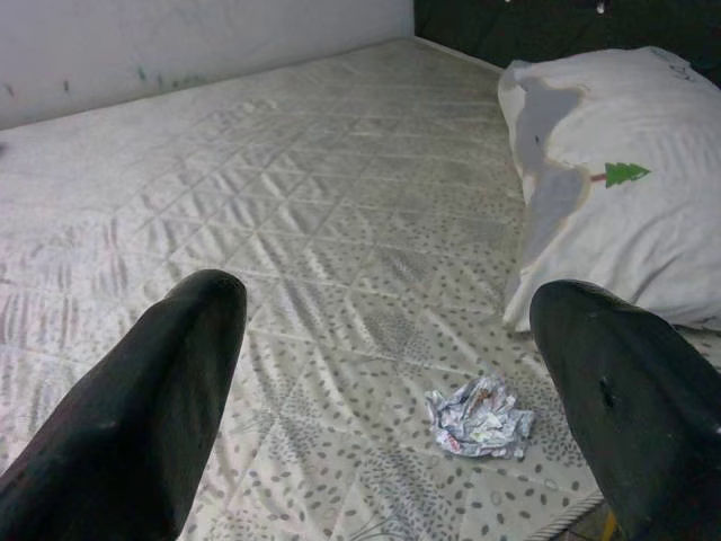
From the camera, how far is the wad at (481,414)? Give it in m. Digits only.
=> 0.415
what is distance of point (616,432) to the camera
Give it in m. Digits only.
=> 0.072
Checking: how far is point (614,253) from my camera right now? Give it in m. Digits only.
=> 0.470
Okay, how far behind point (475,489) does point (489,259) sit? Give it in m. Digits only.
=> 0.222
Of point (33,237) and point (321,468), which sits deeper in the scene?
=> point (33,237)
